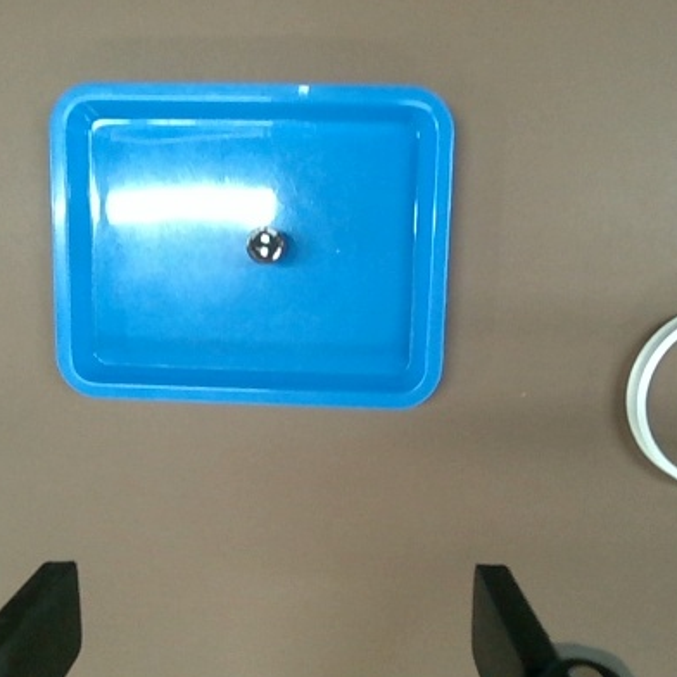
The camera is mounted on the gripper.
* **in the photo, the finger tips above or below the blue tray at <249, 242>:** below
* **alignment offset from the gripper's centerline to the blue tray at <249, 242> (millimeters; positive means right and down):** (-45, -115)
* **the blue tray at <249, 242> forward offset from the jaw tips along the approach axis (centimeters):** 38.6
